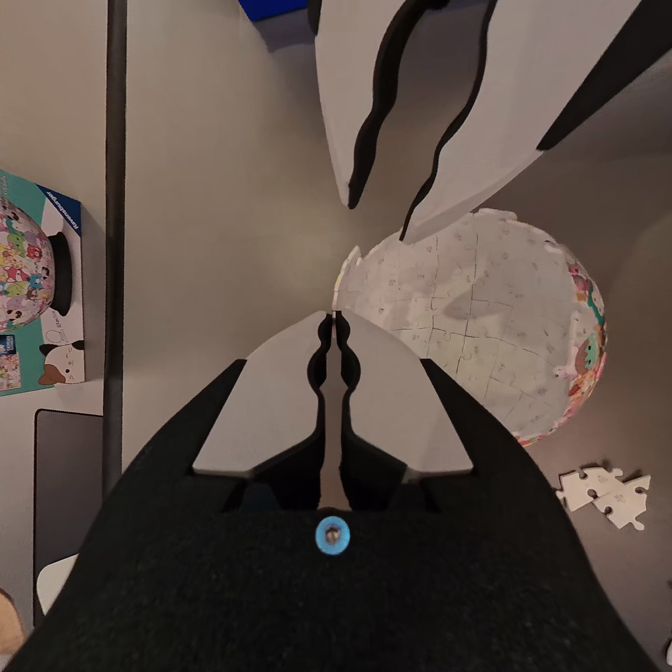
Input: Out of the spot at column 319, row 210 and the spot at column 514, row 606, which one is the farther away?
Output: the spot at column 319, row 210
Input: So how far away from us is the spot at column 297, row 315 in this picture?
Output: 258 mm
Input: Camera-to-spot at column 637, row 438 range?
Output: 205 mm
Input: What is the distance between the camera and the spot at column 525, row 136?
Output: 77 mm
Input: Which is at a greater distance from the camera, the spot at column 21, row 238 or the spot at column 499, row 474?
Output: the spot at column 21, row 238
Input: Estimate the real-world distance between the spot at column 499, row 474 and the spot at column 21, row 238.
Output: 387 mm
